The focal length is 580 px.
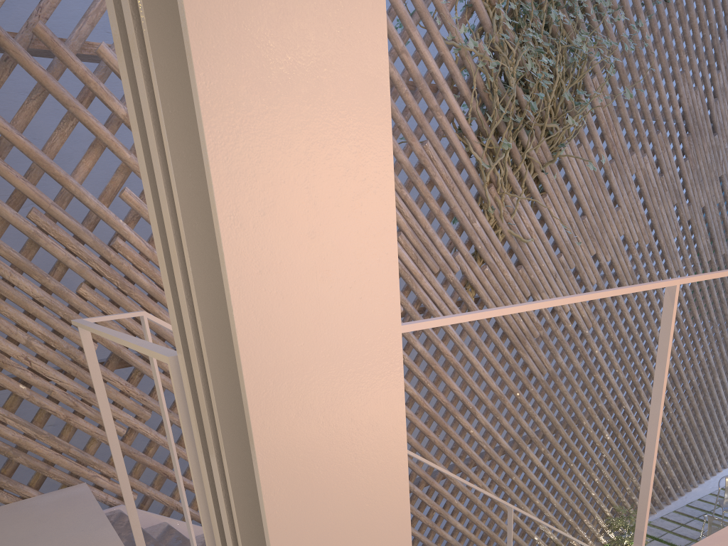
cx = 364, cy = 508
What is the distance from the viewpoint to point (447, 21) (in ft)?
6.71

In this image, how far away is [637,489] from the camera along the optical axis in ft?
13.3

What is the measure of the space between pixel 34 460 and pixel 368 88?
59.0 inches

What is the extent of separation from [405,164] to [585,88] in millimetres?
1261

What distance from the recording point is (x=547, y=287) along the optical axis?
2.79 metres

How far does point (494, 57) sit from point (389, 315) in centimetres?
249

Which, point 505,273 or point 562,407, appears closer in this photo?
point 505,273

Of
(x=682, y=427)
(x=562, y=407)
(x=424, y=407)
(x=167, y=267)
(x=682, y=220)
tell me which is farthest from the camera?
(x=682, y=427)

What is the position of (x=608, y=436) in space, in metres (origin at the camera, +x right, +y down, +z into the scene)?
(1.49, -0.43, 3.55)

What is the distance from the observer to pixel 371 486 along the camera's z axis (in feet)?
1.77

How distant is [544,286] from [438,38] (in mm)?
1122

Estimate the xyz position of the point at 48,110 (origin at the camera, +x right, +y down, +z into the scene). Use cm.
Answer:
(-144, -181, 266)

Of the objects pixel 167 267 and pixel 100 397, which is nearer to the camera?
pixel 167 267

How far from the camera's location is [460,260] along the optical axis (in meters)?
2.39

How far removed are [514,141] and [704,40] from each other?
1.63 meters

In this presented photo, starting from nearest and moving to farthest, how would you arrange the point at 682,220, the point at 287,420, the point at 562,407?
the point at 287,420
the point at 562,407
the point at 682,220

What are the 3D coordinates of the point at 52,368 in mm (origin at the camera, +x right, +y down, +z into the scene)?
(-836, -375, 1572)

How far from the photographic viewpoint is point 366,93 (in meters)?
0.43

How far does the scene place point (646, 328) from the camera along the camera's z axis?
3.48 meters

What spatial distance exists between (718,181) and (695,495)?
7.12ft

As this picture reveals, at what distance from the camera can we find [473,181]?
7.68 ft

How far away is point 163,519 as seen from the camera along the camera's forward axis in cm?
186

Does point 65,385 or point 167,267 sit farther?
point 65,385
